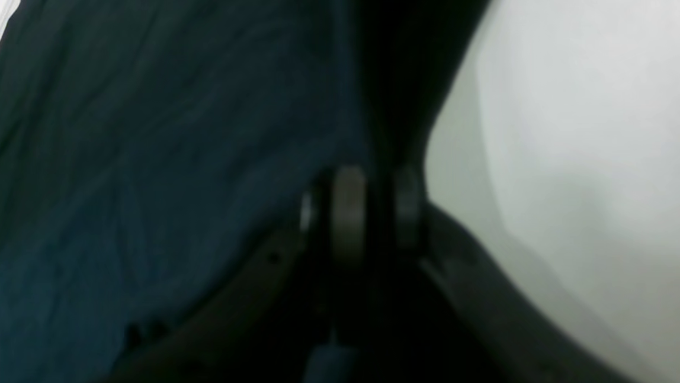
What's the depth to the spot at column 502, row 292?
Around 7.1 centimeters.
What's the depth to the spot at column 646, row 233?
Around 8.5 centimeters.
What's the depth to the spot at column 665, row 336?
Around 8.0 centimeters.
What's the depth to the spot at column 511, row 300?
Around 6.9 centimeters.
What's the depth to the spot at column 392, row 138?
Around 13.1 centimeters.
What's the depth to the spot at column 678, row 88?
Around 8.6 centimeters.
